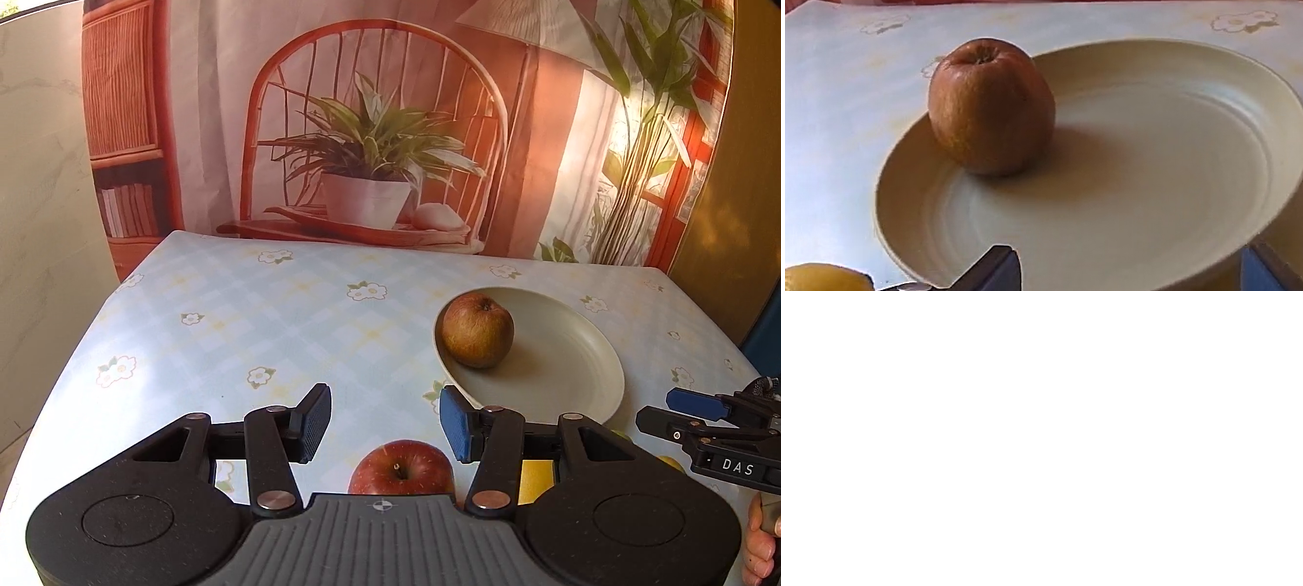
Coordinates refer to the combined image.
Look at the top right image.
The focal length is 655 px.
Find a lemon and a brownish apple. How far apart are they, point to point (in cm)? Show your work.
Lemon: pixel (822, 285), depth ≈ 19.3 cm
Brownish apple: pixel (991, 120), depth ≈ 28.9 cm
Offset in the image plane ≈ 6.6 cm
Depth offset = 28.9 − 19.3 = 9.6 cm
Distance = √(offset in the image plane² + depth offset²) = √(6.6² + 9.6²) = 11.6 cm
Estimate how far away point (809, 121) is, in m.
0.40
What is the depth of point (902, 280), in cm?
26.2
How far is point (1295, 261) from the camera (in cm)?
24.0
